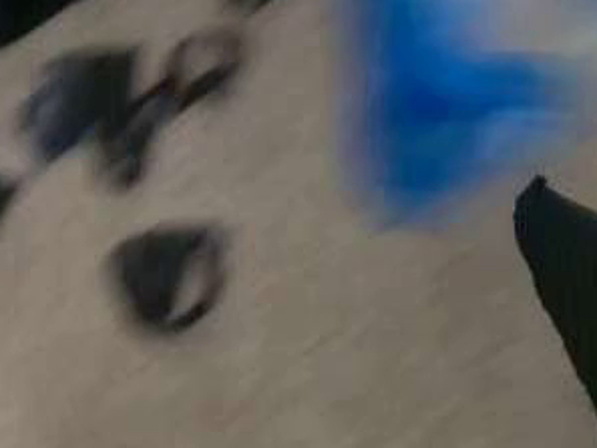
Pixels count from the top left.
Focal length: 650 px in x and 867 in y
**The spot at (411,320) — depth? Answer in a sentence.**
The distance between the lens and the spot at (411,320) is 13.7in.

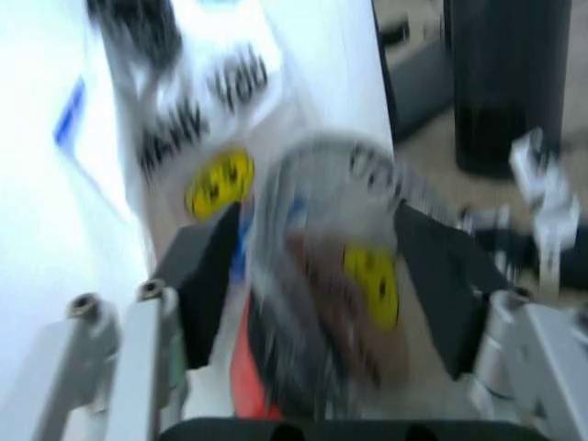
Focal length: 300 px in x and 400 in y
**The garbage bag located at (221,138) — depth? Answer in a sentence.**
The distance between the lens and the garbage bag located at (221,138) is 16.9in.

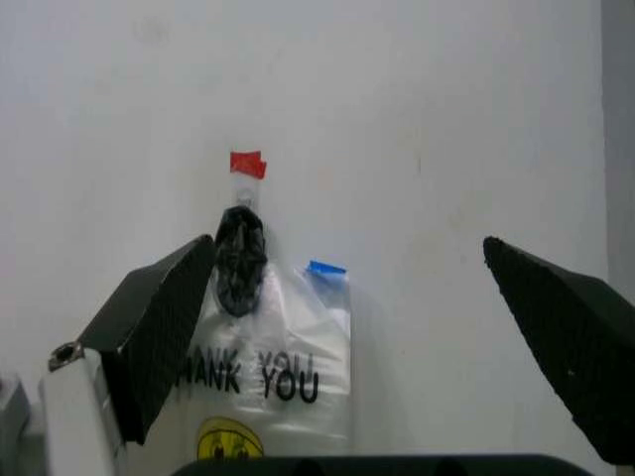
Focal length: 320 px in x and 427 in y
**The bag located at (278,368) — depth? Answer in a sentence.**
The distance between the lens and the bag located at (278,368) is 16.5in.

